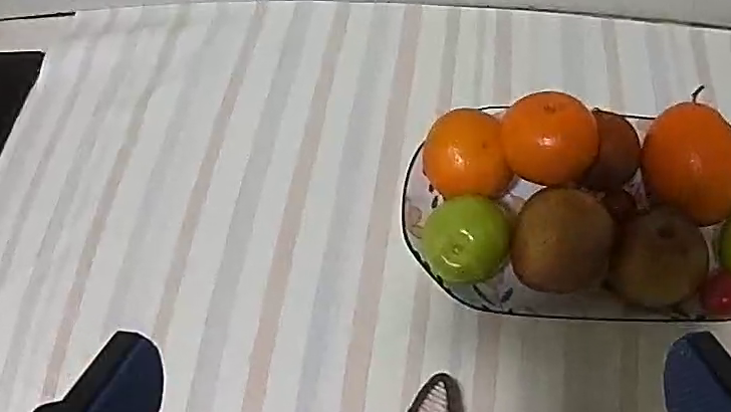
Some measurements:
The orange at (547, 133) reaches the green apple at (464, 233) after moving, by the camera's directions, 2.0 inches left, 2.3 inches down and 0.2 inches back.
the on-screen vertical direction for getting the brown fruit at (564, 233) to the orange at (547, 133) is up
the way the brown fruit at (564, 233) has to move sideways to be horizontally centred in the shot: left.
